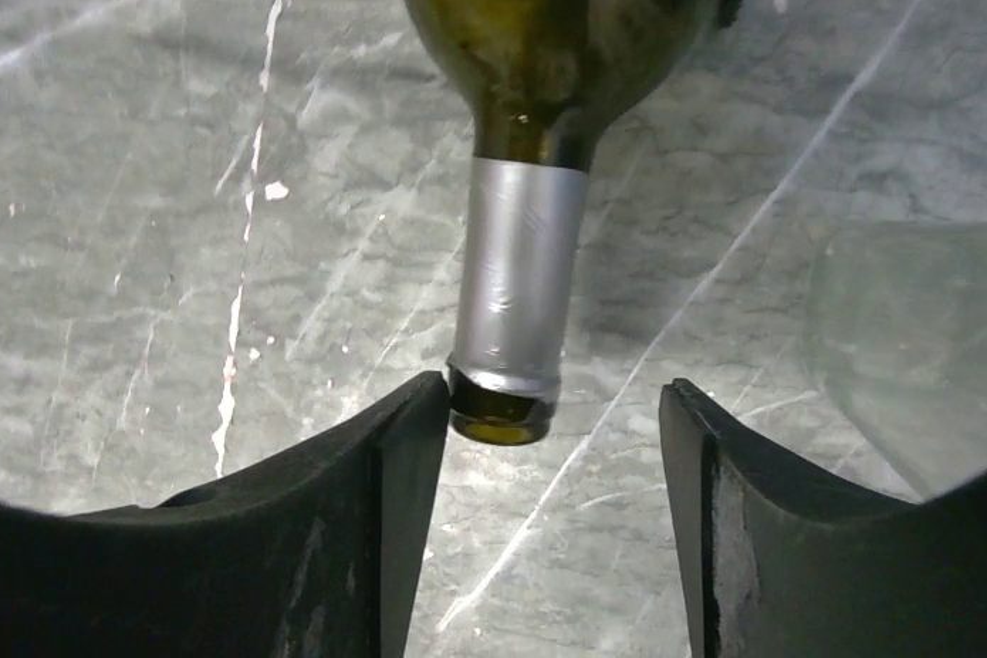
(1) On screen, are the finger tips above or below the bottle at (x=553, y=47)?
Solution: below
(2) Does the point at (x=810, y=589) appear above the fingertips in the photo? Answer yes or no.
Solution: no
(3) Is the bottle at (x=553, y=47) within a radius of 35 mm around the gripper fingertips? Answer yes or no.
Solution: no
